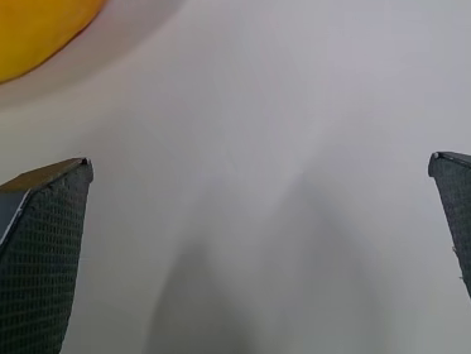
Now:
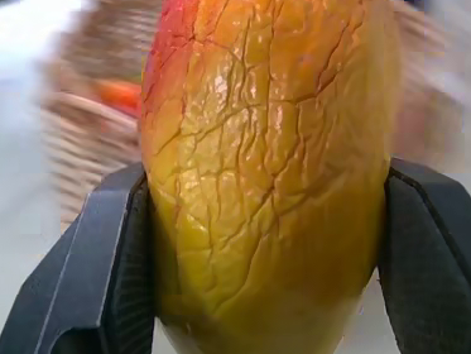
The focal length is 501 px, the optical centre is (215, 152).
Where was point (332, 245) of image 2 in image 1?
moved
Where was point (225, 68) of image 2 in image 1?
moved
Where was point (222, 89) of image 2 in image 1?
moved
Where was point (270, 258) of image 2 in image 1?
moved
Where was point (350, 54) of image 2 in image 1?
moved
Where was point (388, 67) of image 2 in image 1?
moved
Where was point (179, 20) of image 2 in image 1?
moved
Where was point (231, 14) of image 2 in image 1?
moved
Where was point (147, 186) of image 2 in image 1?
on the gripper
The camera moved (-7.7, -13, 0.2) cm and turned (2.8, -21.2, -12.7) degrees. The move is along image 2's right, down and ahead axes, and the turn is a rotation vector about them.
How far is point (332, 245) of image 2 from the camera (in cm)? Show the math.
Match in image 1: it moved, so can't triangulate
Depth by eye ≈ 7.4 cm
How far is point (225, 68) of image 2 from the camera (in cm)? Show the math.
Match in image 1: it moved, so can't triangulate
Depth by eye ≈ 7.3 cm
